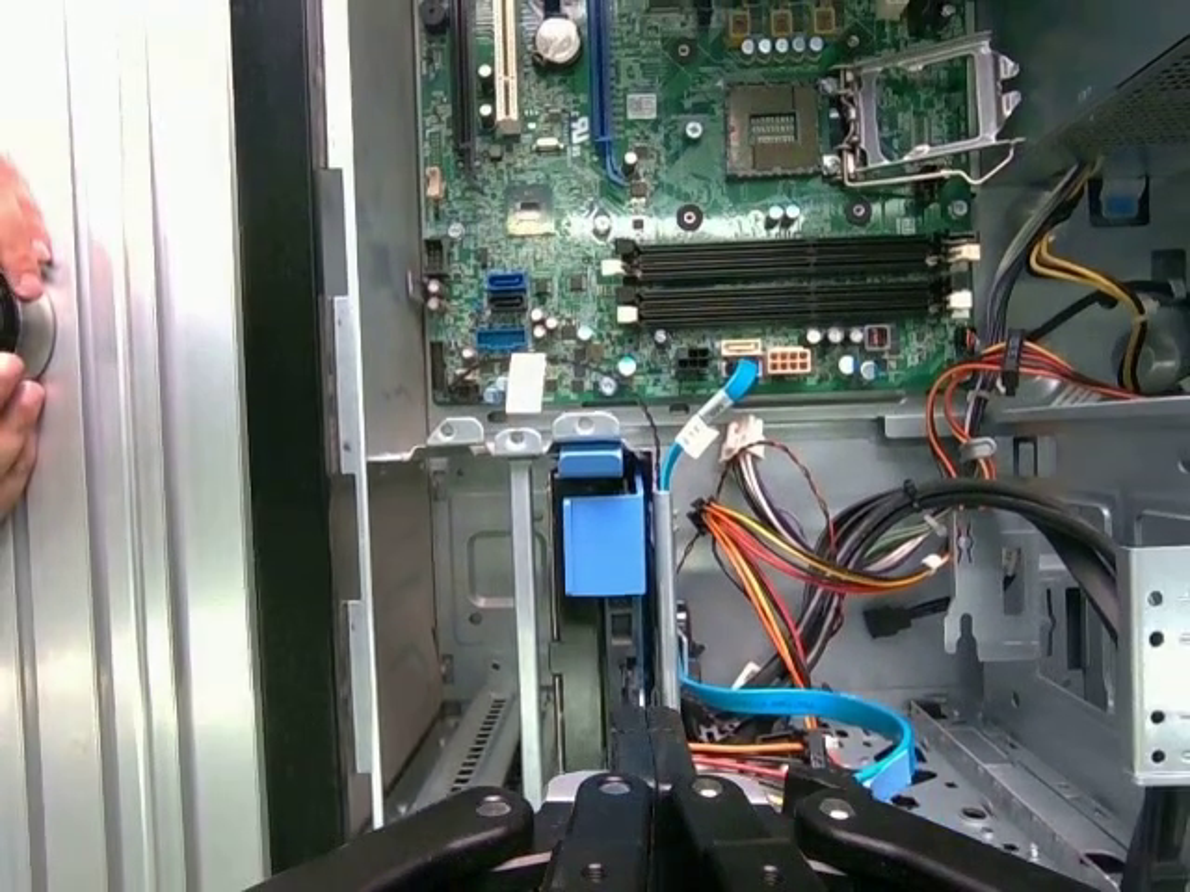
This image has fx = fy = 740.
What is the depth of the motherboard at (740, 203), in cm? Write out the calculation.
Actual size ~ 24.4 cm
Edges: (424, 203), (971, 203)
Apparent size = 971 - 424 = 547 px
Depth = focal length * actual size / apparent size = 740 * 24.4 / 547 = 33.0 cm
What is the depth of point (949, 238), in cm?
31.4
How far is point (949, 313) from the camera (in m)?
0.33
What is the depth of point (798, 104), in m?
0.33
